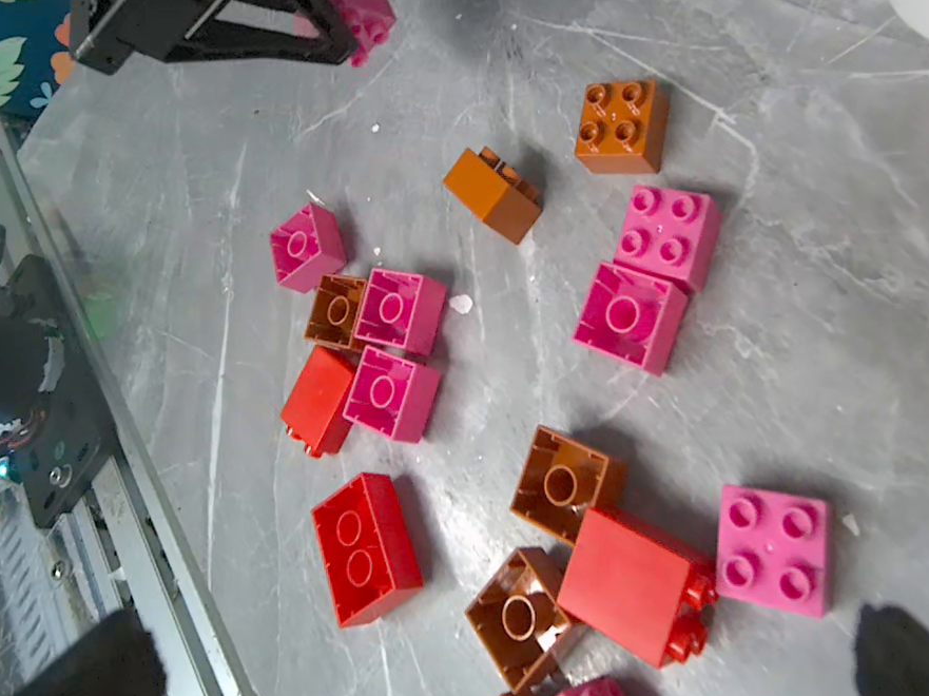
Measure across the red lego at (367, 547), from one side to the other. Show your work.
Real size ~ 4.0 cm
Edges: (323, 559), (409, 537)
Size in the image = sqrt((409 - 323)**2 + (559 - 537)**2) = 89 px
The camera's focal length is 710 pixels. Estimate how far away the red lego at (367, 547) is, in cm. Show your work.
Depth = focal length * real size / size in the image = 710 * 4.0 / 89 = 31.9 cm
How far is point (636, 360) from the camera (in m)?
0.269
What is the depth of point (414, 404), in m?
0.310
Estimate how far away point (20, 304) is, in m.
0.518
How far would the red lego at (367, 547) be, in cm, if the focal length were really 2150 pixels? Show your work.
Depth = focal length * real size / size in the image = 2150 * 4.0 / 89 = 96.6 cm
